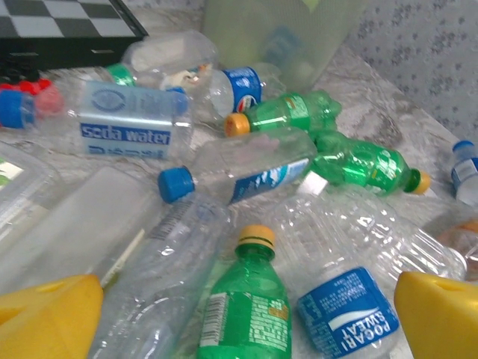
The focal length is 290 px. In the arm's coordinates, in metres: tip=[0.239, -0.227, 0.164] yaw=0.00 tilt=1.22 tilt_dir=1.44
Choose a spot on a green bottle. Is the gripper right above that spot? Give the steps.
Green bottle: at (246, 307)
Spot straight below the gripper: (190, 357)
Gap right in the image ≈ 0.029 m
Gap up in the image ≈ 0.028 m
Image right, in the arm's axes = (cos(yaw), sin(yaw)) = (cos(0.00), sin(0.00)) = (1.000, 0.000)
Image up, in the arm's axes = (-sin(yaw), cos(yaw)) = (0.000, 1.000)
Move = gap right × image right + gap up × image up = 0.029 × (1.000, 0.000) + 0.028 × (0.000, 1.000) = (0.029, 0.028) m
Goal = tip + move = (0.239, -0.227) + (0.029, 0.028) = (0.268, -0.199) m
Length of the move = √(0.029² + 0.028²) = 0.040 m
Lined up (within 0.02 m)? 0.040 ≥ 0.02, so no
